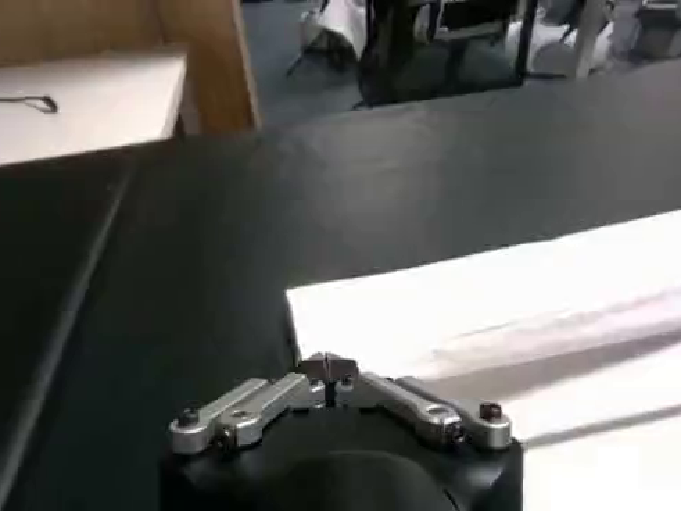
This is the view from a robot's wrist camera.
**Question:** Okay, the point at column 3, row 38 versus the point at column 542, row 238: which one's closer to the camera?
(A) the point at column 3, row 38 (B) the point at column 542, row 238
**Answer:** (B) the point at column 542, row 238

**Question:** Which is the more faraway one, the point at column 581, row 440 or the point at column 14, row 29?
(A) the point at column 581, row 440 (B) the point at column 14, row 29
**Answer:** (B) the point at column 14, row 29

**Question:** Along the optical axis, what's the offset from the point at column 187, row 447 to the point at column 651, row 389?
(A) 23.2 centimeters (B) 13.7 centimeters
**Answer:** (B) 13.7 centimeters

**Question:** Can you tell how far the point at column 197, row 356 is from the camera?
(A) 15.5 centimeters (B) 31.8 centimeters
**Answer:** (B) 31.8 centimeters

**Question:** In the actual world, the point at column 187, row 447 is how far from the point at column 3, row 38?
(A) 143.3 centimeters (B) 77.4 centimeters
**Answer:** (A) 143.3 centimeters

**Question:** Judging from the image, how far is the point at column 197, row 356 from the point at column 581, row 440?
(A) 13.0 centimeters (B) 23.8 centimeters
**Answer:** (B) 23.8 centimeters

